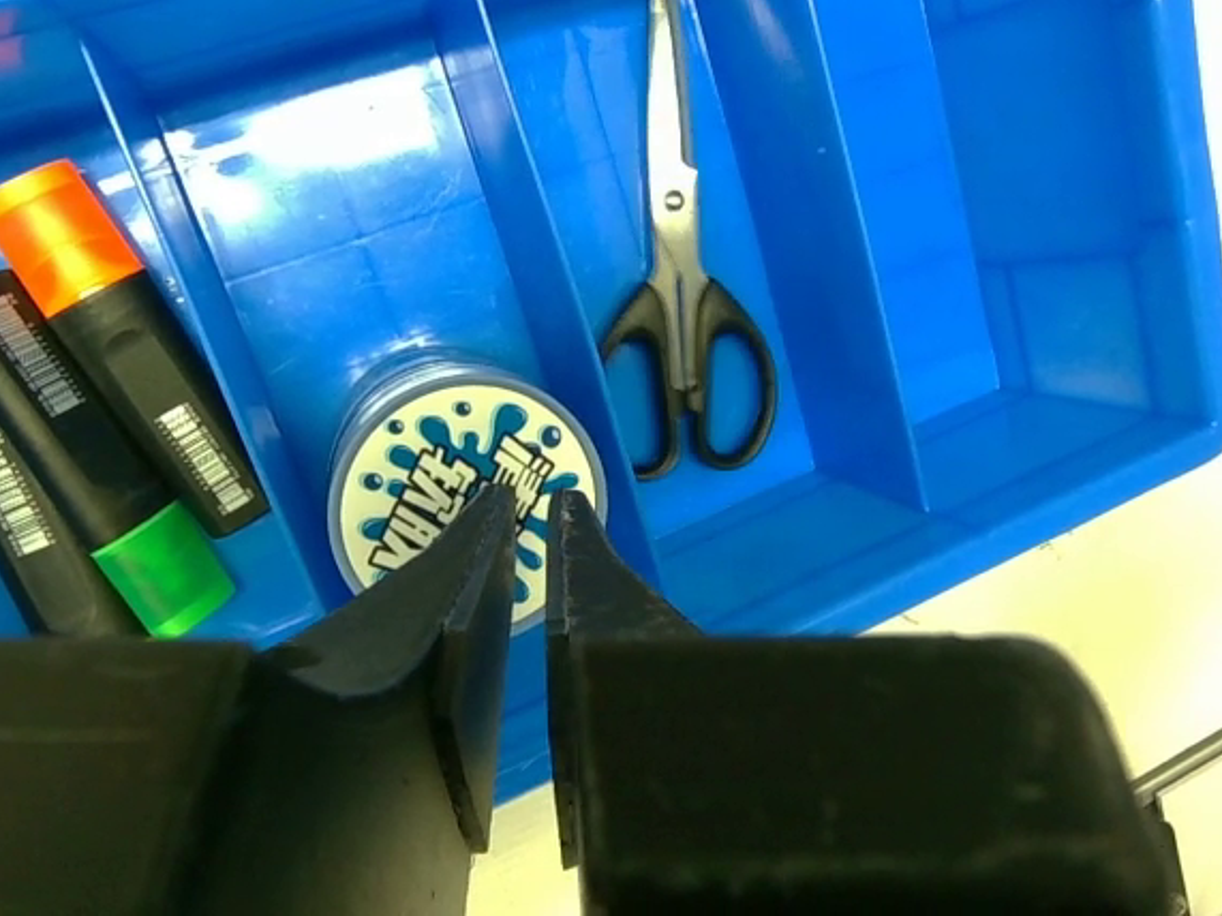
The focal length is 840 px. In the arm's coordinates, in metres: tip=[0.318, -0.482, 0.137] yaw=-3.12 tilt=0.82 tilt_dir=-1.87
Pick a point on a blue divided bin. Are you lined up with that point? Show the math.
Blue divided bin: pixel (352, 108)
Spot straight below the gripper: (480, 463)
Offset right in the image ≈ -0.020 m
Offset up in the image ≈ 0.091 m
Image right, in the arm's axes = (cos(yaw), sin(yaw)) = (cos(-3.12), sin(-3.12)) = (-1.000, -0.022)
Image up, in the arm's axes = (-sin(yaw), cos(yaw)) = (0.022, -1.000)
Move = offset right · image right + offset up · image up = -0.020 · (-1.000, -0.022) + 0.091 · (0.022, -1.000) = (0.022, -0.091) m
Goal = tip + move = (0.318, -0.482) + (0.022, -0.091) = (0.340, -0.573) m
Distance to move = √(0.022² + (-0.091)²) = 0.094 m
Lined up (within 0.02 m)? 0.094 ≥ 0.02, so no
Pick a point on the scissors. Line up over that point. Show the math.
Scissors: pixel (679, 311)
Spot straight below the gripper: (480, 463)
Offset right in the image ≈ 0.076 m
Offset up in the image ≈ 0.033 m
Image right, in the arm's axes = (cos(yaw), sin(yaw)) = (cos(-3.12), sin(-3.12)) = (-1.000, -0.022)
Image up, in the arm's axes = (-sin(yaw), cos(yaw)) = (0.022, -1.000)
Move = offset right · image right + offset up · image up = 0.076 · (-1.000, -0.022) + 0.033 · (0.022, -1.000) = (-0.075, -0.035) m
Goal = tip + move = (0.318, -0.482) + (-0.075, -0.035) = (0.243, -0.517) m
Distance to move = √((-0.075)² + (-0.035)²) = 0.083 m
Lined up already (within 0.02 m)? 0.083 ≥ 0.02, so no
